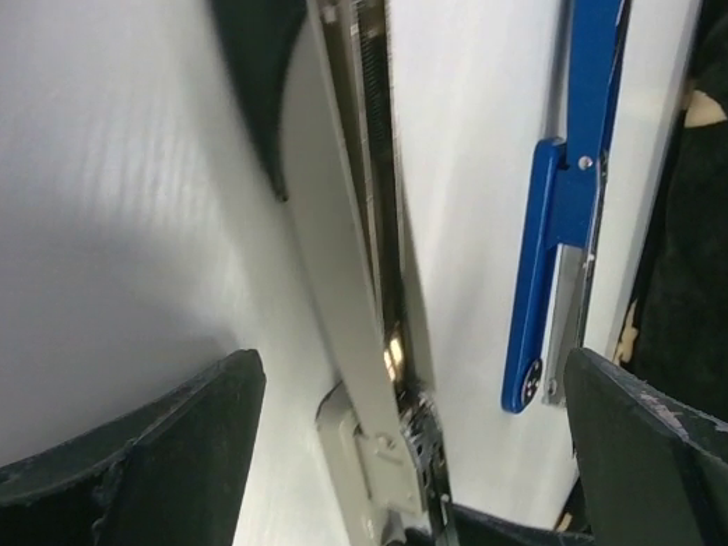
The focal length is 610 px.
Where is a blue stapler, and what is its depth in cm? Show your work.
Pixel: (561, 225)
Endpoints: (532, 175), (602, 185)
Apparent span = √((602 - 532)² + (185 - 175)²) = 71 px
Physical span ≈ 3.3 cm
Distance = focal length × physical span / apparent span = 610 × 3.3 / 71 = 28.4 cm
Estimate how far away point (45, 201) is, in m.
0.10
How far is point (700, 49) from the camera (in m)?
0.52
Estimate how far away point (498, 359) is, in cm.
30.8
